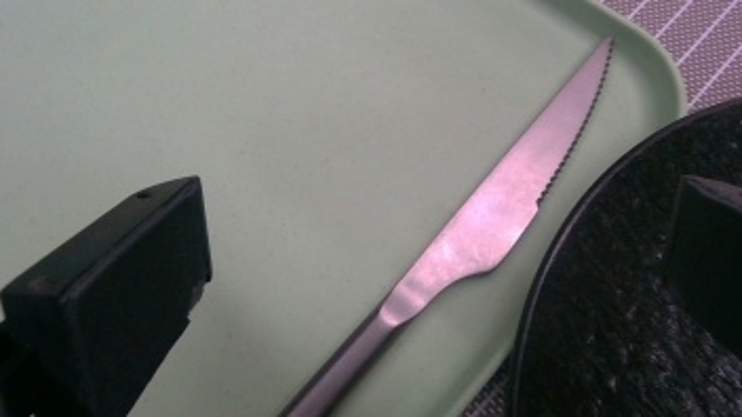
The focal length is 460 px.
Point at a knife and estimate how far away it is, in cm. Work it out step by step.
Location: (494, 217)
Endpoints: (445, 224), (494, 266)
Apparent span = sqrt((494 - 445)**2 + (266 - 224)**2) = 65 px
Physical span ~ 2.1 cm
Distance = focal length * physical span / apparent span = 460 * 2.1 / 65 = 14.9 cm
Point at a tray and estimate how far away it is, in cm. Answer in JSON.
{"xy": [209, 49], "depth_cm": 18.5}
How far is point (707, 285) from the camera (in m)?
0.079
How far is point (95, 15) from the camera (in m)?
0.195
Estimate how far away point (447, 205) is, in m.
0.157
